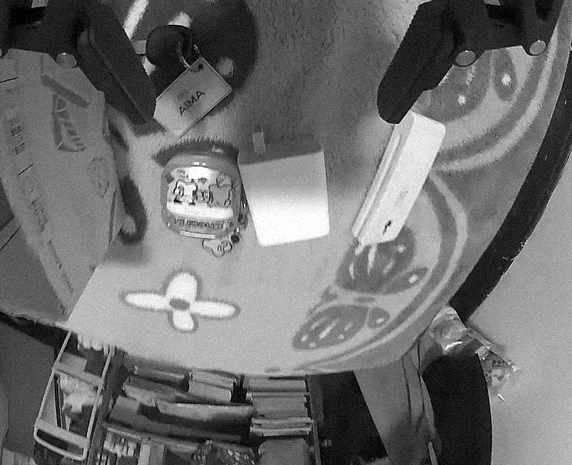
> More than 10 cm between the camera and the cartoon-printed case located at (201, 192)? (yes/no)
yes
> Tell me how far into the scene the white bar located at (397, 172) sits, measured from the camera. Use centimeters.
roughly 19.6 cm
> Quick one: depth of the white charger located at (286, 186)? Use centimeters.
roughly 18.0 cm
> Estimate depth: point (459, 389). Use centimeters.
roughly 67.6 cm
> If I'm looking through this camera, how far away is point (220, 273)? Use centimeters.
roughly 25.2 cm
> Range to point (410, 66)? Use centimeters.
roughly 7.6 cm
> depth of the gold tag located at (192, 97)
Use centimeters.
roughly 16.1 cm
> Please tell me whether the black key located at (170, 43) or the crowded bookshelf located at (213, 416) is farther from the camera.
the crowded bookshelf
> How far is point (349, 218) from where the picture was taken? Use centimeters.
roughly 23.2 cm
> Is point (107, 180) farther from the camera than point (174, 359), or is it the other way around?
point (174, 359)
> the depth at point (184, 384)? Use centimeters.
roughly 89.7 cm
